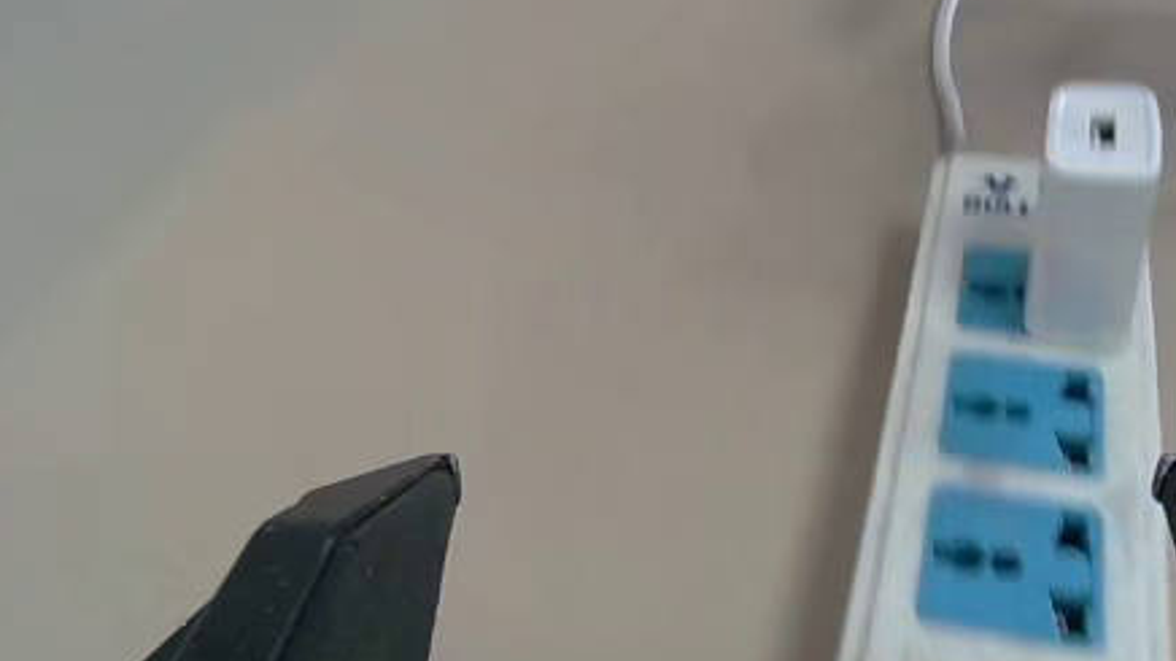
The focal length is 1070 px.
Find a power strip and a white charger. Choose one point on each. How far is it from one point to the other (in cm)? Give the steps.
Power strip: pixel (1007, 651), depth ≈ 18.8 cm
White charger: pixel (1101, 125), depth ≈ 21.8 cm
Gap in the image plane ≈ 10.5 cm
Depth gap = 21.8 − 18.8 = 3.0 cm
Straight-line distance = √(gap in the image plane² + depth gap²) = √(10.5² + 3.0²) = 10.9 cm
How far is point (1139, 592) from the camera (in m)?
0.19
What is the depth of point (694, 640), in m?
0.23
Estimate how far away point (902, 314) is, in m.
0.30
